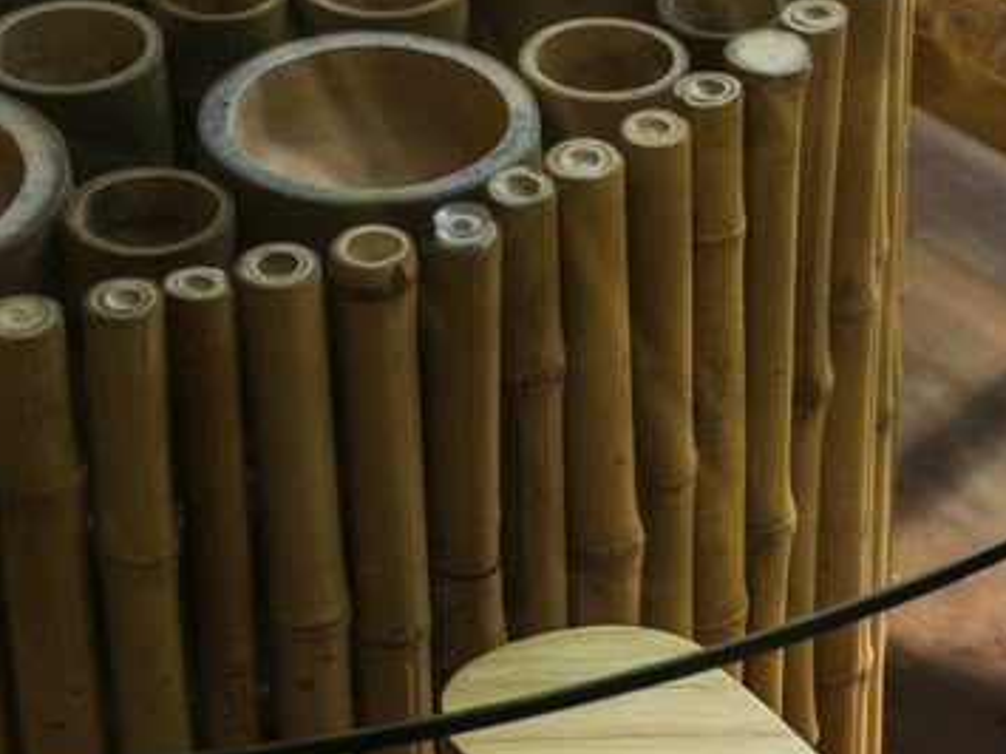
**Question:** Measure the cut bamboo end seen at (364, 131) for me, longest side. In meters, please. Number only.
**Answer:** 0.13

